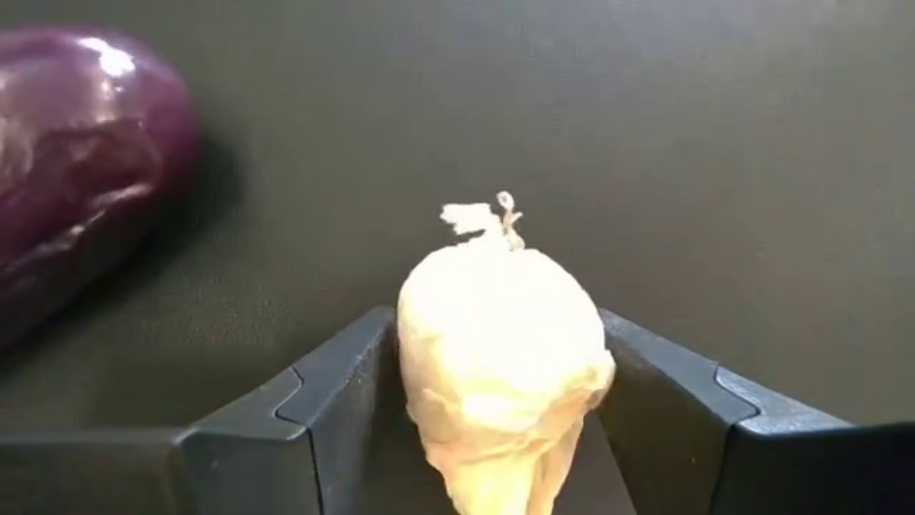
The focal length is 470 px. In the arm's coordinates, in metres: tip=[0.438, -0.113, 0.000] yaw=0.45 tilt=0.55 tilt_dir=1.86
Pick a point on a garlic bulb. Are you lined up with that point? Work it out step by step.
Garlic bulb: pixel (499, 364)
Where the gripper would land: (502, 339)
Offset right in the image ≈ -0.005 m
Offset up in the image ≈ -0.004 m
Image right, in the arm's axes = (cos(yaw), sin(yaw)) = (cos(0.45), sin(0.45)) = (0.900, 0.435)
Image up, in the arm's axes = (-sin(yaw), cos(yaw)) = (-0.435, 0.900)
Move = offset right × image right + offset up × image up = -0.005 × (0.900, 0.435) + (-0.004) × (-0.435, 0.900) = (-0.003, -0.006) m
Target = tip + move = (0.438, -0.113) + (-0.003, -0.006) = (0.435, -0.119) m
Length of the move = √((-0.003)² + (-0.006)²) = 0.007 m
Lined up (within 0.02 m)? 0.007 < 0.02, so yes
